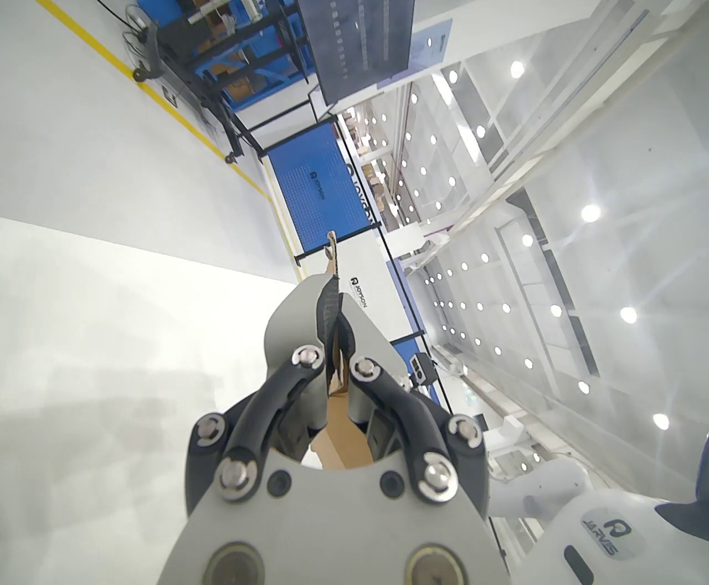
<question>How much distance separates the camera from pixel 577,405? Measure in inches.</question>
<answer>about 169 in</answer>
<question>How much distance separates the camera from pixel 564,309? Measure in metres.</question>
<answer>about 4.15 m</answer>
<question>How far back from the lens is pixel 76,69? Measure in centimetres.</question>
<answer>about 101 cm</answer>
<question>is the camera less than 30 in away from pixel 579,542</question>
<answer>yes</answer>
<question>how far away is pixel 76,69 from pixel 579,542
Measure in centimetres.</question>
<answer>about 216 cm</answer>
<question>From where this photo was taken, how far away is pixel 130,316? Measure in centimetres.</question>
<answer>about 26 cm</answer>
